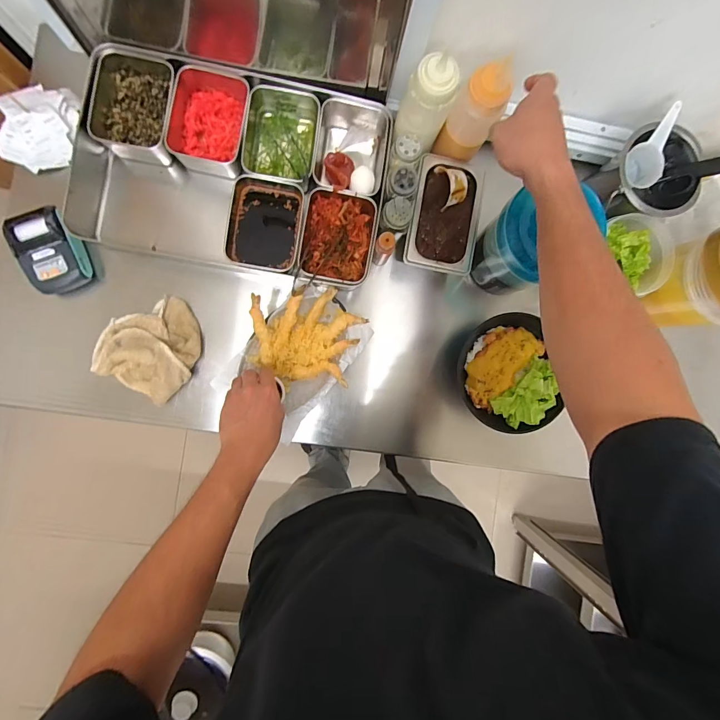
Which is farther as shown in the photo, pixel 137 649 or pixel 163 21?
pixel 163 21

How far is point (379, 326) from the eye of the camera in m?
1.237

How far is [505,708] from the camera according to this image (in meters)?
0.193

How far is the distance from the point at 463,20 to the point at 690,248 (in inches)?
17.40

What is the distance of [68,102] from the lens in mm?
543

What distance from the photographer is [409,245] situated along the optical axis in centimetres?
55.6

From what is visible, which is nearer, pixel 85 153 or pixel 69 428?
pixel 85 153

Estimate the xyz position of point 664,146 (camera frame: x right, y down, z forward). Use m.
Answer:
(0.438, -0.307, 0.536)

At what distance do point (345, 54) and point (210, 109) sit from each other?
0.803 ft

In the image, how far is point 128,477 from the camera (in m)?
1.745

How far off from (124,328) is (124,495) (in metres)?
1.571

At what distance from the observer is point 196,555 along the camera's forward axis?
367mm

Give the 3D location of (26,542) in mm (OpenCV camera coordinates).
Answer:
(-1392, 763, 1555)

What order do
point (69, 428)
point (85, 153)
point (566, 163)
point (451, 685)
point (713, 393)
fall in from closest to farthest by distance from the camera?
1. point (451, 685)
2. point (566, 163)
3. point (85, 153)
4. point (713, 393)
5. point (69, 428)

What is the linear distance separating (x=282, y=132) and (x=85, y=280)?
37.9 cm

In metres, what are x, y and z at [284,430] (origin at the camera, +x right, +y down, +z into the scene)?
(-0.115, 0.108, 0.567)

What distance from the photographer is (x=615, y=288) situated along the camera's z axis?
1.072 ft

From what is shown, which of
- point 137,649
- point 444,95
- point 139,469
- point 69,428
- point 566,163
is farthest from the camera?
point 139,469

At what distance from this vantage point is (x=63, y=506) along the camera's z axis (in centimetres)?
156.6

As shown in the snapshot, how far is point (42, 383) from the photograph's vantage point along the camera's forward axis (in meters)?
0.613

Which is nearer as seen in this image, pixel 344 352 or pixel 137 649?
pixel 137 649

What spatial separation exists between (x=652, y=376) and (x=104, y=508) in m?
2.112

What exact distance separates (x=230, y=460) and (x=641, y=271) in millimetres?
653
